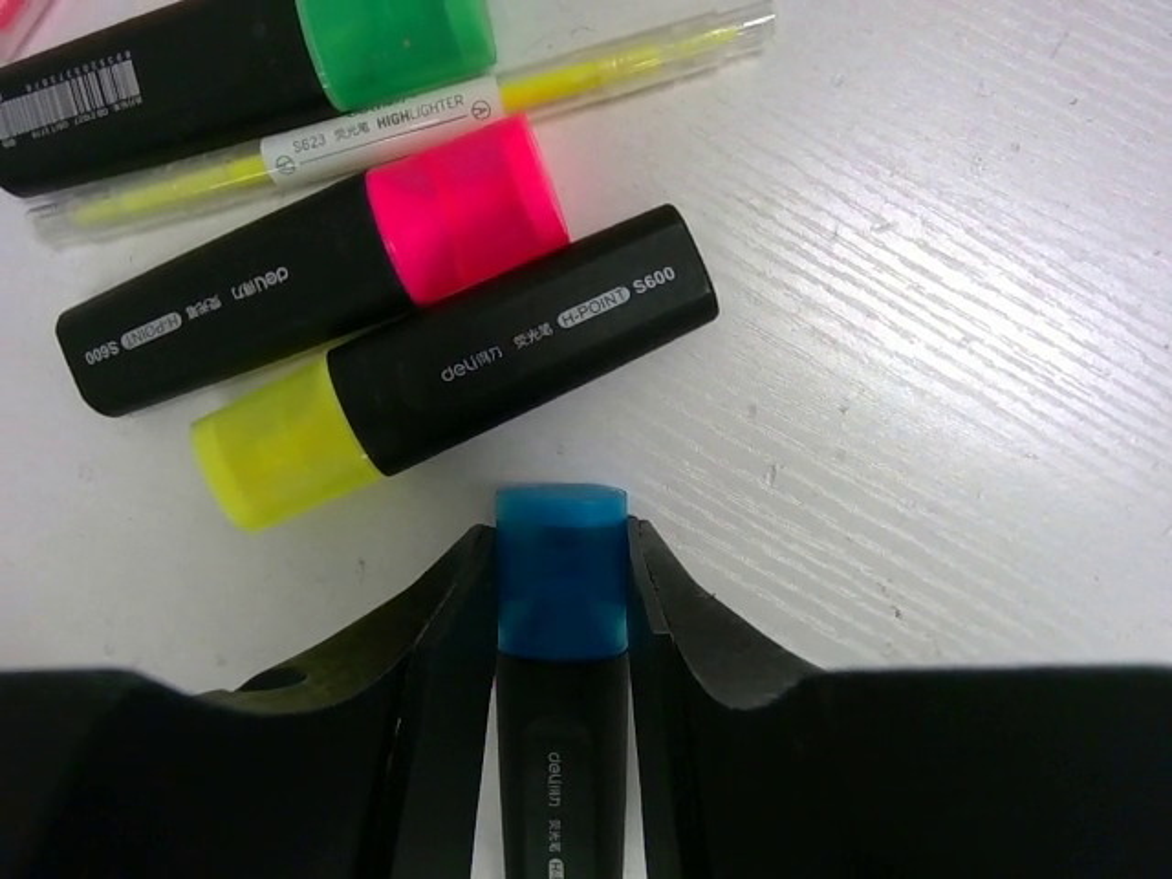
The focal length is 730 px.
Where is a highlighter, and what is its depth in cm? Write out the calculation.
Position in the image: (389, 242)
Opposite edges: (284, 208), (333, 339)
Apparent span = sqrt((333 - 284)^2 + (339 - 208)^2) = 140 px
Physical span ≈ 2.6 cm
Distance = focal length * physical span / apparent span = 730 * 2.6 / 140 = 13.6 cm
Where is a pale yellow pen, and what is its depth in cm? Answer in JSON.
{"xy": [359, 141], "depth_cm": 14.0}
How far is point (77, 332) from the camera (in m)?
0.143
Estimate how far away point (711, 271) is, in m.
0.144
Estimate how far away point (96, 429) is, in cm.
15.7
